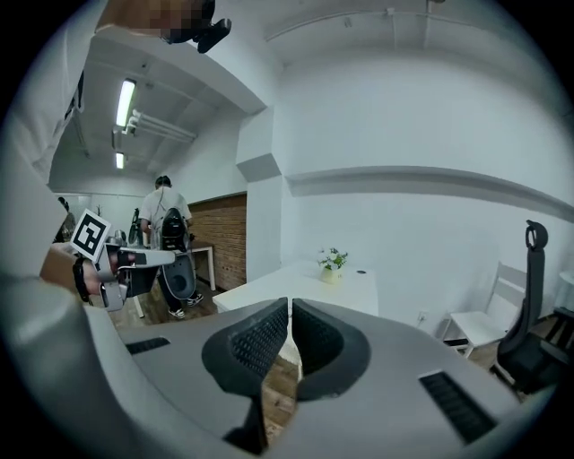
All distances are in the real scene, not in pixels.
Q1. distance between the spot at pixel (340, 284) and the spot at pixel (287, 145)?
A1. 1.178 meters

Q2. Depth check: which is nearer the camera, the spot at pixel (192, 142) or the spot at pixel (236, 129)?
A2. the spot at pixel (236, 129)

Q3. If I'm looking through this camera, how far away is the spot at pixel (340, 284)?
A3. 0.680 meters

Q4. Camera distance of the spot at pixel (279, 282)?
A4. 0.695 meters

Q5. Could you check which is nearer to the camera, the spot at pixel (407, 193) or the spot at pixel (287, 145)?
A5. the spot at pixel (407, 193)

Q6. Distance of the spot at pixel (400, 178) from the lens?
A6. 0.835 meters

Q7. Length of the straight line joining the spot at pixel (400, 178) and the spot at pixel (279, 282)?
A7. 1.137 meters

